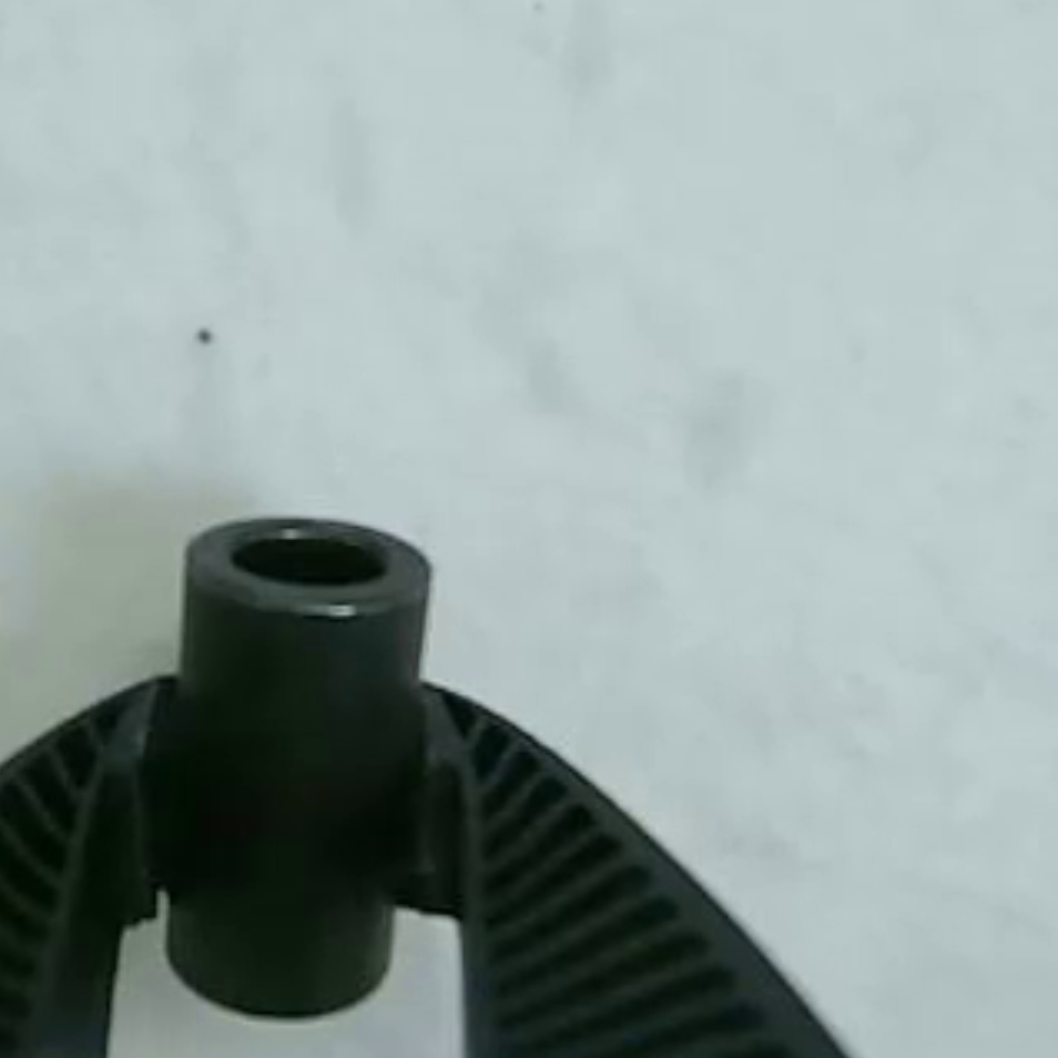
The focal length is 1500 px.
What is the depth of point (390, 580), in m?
0.115
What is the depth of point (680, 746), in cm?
13.8
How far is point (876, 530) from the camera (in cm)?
13.6
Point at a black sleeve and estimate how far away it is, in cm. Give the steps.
Pixel: (297, 756)
Endpoints: (267, 1012), (317, 519)
Span in the image = sqrt((317 - 267)^2 + (1012 - 519)^2) = 496 px
Physical span ≈ 4.0 cm
Depth = focal length * physical span / span in the image = 1500 * 4.0 / 496 = 12.1 cm
